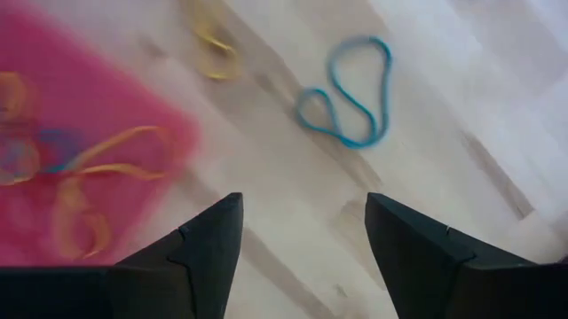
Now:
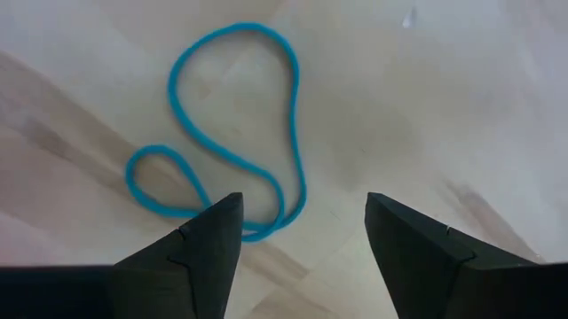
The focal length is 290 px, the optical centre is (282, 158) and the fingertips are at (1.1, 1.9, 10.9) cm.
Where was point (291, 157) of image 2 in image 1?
[382, 103]
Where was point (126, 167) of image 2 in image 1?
[297, 100]
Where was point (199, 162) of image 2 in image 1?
[335, 101]
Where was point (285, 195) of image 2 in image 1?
[376, 124]
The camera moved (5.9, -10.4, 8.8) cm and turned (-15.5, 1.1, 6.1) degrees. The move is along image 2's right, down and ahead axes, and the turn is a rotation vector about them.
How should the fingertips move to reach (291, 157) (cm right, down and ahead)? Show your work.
Same point in image 1: (382, 103)
Lens distortion: small
Without the rotation = (382, 103) rotated by (15.5, -1.1, -6.1) degrees = (374, 4)
Disparity in y = 4 - 157 = -153 px
Pixels from centre = 4 - 158 = -154 px
Depth = (focal length · move down - pixels from centre · move ahead) / disparity = (290 · (-10.4) - (-154) · 8.8) / (-153) = (-3016 - (-1355.2)) / (-153) = -1660.8 / (-153) = 10.9 cm
Right of the camera = (x - centre x) · depth / focal length = (291 - 282) · 10.9 / 290 = 0.3 cm
Down from the camera = (y - centre y) · depth / focal length = (157 - 158) · 10.9 / 290 = 0.0 cm
From the fingertips = (right, down, depth) - fingertips = (0.3, 0.0, 10.9) - (1.1, 1.9, 10.9) = (-0.8, -1.9, 0.0) cm
Between the fingers? no
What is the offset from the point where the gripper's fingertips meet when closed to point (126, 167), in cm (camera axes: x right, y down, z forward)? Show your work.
Same point in image 1: (297, 100)
Lens distortion: small
Without the rotation = (297, 100) rotated by (15.5, -1.1, -6.1) degrees = (281, 11)
Disparity in y = 11 - 167 = -156 px
Pixels from centre = 11 - 158 = -147 px
Depth = (focal length · move down - pixels from centre · move ahead) / disparity = (290 · (-10.4) - (-147) · 8.8) / (-156) = (-3016 - (-1293.6)) / (-156) = -1722.4 / (-156) = 11.0 cm
Right of the camera = (x - centre x) · depth / focal length = (126 - 282) · 11.0 / 290 = -5.9 cm
Down from the camera = (y - centre y) · depth / focal length = (167 - 158) · 11.0 / 290 = 0.3 cm
From the fingertips = (right, down, depth) - fingertips = (-5.9, 0.3, 11.0) - (1.1, 1.9, 10.9) = (-7.0, -1.6, 0.1) cm
Between the fingers? no
